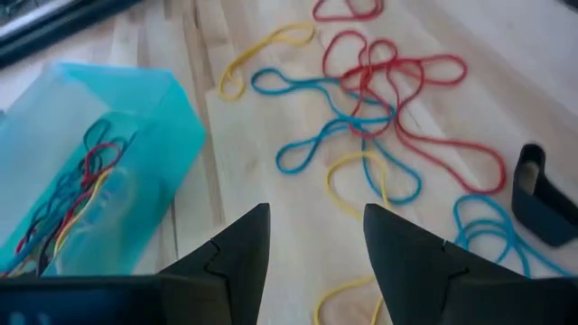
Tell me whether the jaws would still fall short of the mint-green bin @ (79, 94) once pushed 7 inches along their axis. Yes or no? Yes
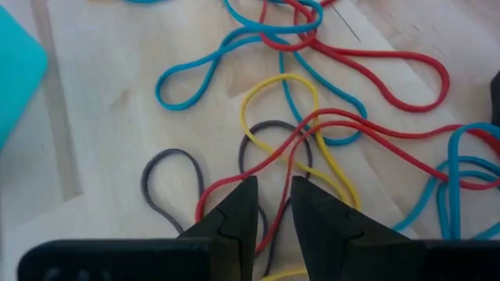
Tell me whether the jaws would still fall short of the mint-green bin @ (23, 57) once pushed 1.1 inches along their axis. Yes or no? Yes
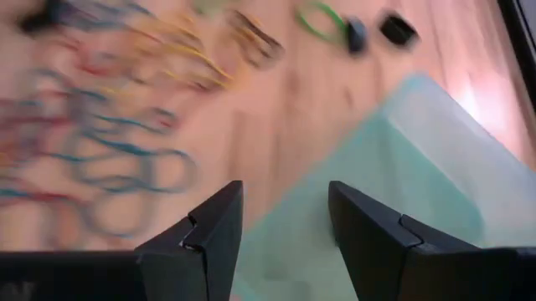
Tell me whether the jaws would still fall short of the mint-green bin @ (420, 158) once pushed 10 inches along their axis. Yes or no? No
